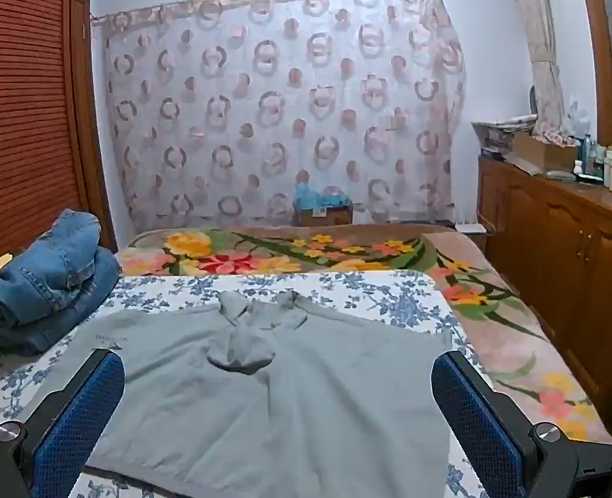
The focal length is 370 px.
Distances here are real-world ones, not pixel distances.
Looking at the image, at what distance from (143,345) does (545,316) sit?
5.038 ft

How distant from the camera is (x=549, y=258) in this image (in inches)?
51.29

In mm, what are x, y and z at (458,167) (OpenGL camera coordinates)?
(866, 455, -1981)

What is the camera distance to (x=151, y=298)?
1.245 ft

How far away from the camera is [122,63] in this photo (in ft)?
6.566

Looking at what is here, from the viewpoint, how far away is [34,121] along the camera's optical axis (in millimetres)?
1051

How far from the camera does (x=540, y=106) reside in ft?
5.003

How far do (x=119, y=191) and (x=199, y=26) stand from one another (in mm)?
1186

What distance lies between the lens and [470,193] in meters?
2.006

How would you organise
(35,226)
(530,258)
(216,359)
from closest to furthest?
(216,359), (35,226), (530,258)

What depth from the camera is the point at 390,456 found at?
0.177m

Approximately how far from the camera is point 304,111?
201.3cm

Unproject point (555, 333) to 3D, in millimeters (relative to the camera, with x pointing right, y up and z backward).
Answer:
(994, -325, -1234)

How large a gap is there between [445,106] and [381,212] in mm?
711

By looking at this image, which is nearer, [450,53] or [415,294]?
[415,294]

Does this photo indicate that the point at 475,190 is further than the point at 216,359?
Yes

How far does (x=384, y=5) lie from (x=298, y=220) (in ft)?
4.363

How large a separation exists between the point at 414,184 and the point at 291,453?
6.613ft

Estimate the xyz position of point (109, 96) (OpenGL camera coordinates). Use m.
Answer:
(-1.252, 1.002, -2.071)

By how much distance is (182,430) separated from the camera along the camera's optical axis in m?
0.191

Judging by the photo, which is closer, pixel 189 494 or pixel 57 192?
pixel 189 494

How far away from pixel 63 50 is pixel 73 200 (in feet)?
2.091

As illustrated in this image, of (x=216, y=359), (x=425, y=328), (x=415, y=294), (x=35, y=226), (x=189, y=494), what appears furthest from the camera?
(x=35, y=226)
